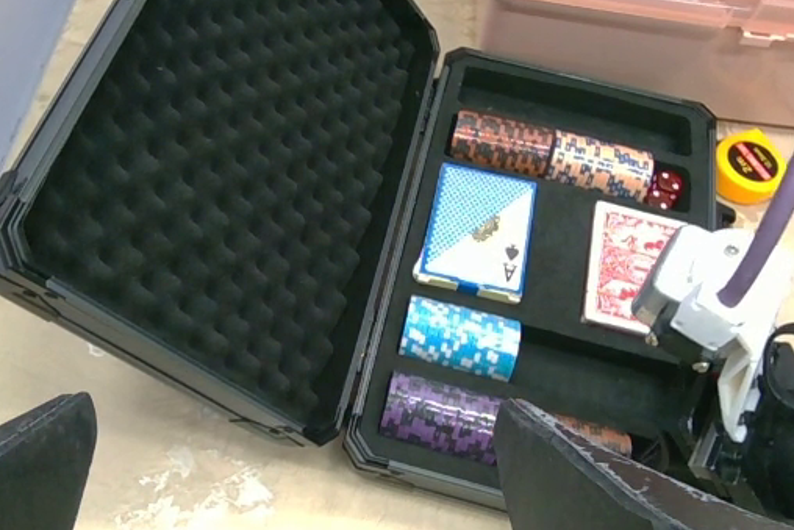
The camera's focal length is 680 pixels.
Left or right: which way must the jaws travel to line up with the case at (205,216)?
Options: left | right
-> left
